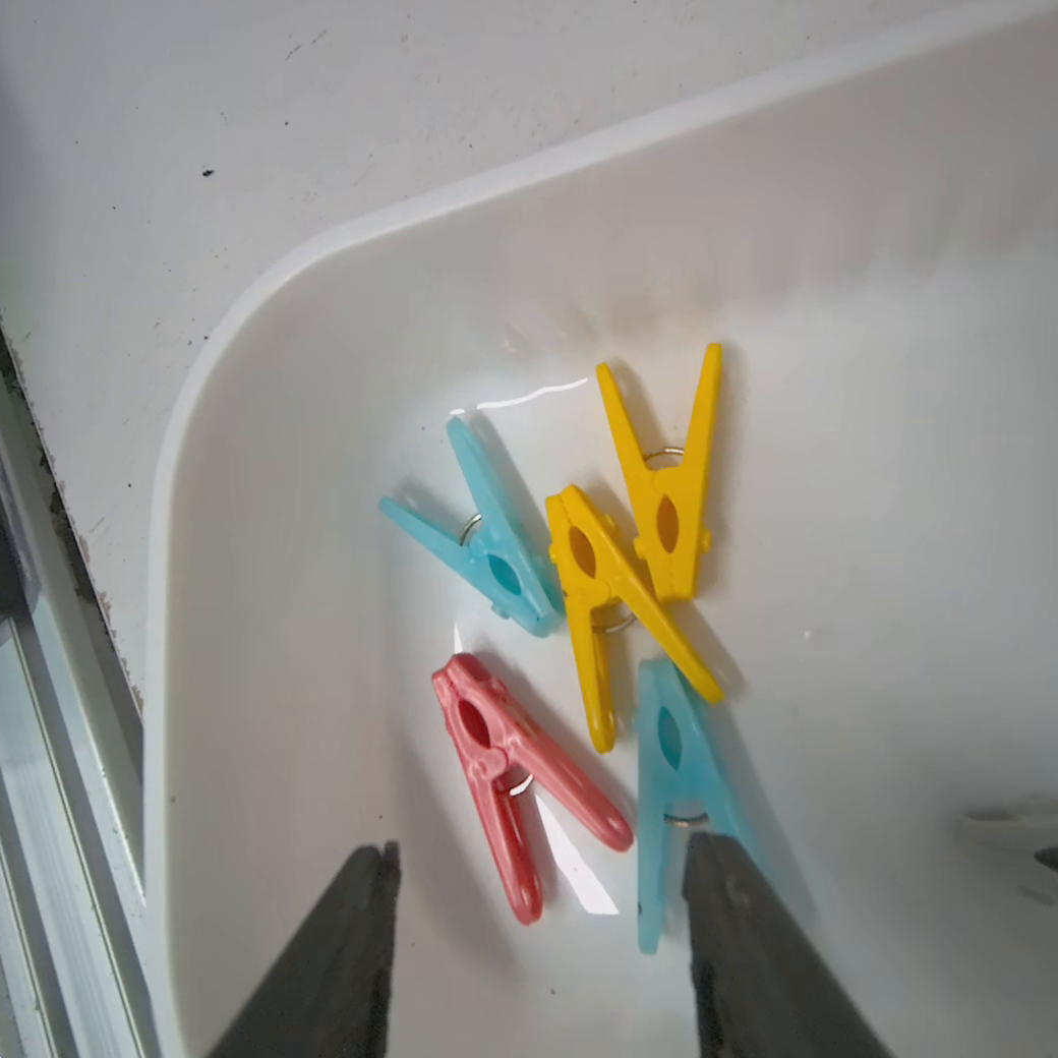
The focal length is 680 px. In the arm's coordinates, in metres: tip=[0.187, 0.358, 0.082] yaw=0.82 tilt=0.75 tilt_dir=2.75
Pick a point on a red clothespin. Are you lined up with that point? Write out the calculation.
Red clothespin: at (486, 757)
Spot straight below the gripper: (590, 776)
Gap right in the image ~ -0.023 m
Gap up in the image ~ 0.003 m
Image right, in the arm's axes = (cos(yaw), sin(yaw)) = (cos(0.82), sin(0.82)) = (0.682, 0.731)
Image up, in the arm's axes = (-sin(yaw), cos(yaw)) = (-0.731, 0.682)
Move = gap right * image right + gap up * image up = -0.023 * (0.682, 0.731) + 0.003 * (-0.731, 0.682) = (-0.018, -0.015) m
Goal = tip + move = (0.187, 0.358) + (-0.018, -0.015) = (0.169, 0.343) m
Length of the move = sqrt((-0.018)**2 + (-0.015)**2) = 0.023 m
Lined up (within 0.02 m)? 0.023 >= 0.02, so no
